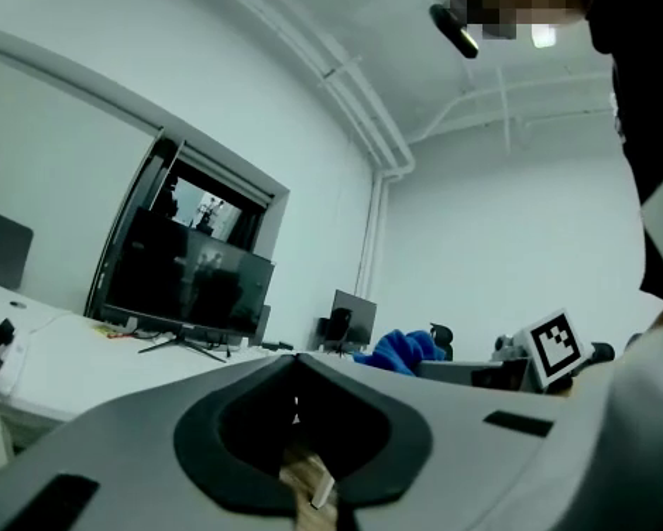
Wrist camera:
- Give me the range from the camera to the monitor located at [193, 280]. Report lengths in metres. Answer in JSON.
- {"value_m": 0.7}
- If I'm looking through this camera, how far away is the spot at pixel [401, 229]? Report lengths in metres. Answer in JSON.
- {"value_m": 2.3}
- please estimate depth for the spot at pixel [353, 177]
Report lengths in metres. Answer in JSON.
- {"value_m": 2.0}
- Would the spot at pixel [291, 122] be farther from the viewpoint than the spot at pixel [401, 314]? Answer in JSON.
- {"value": false}
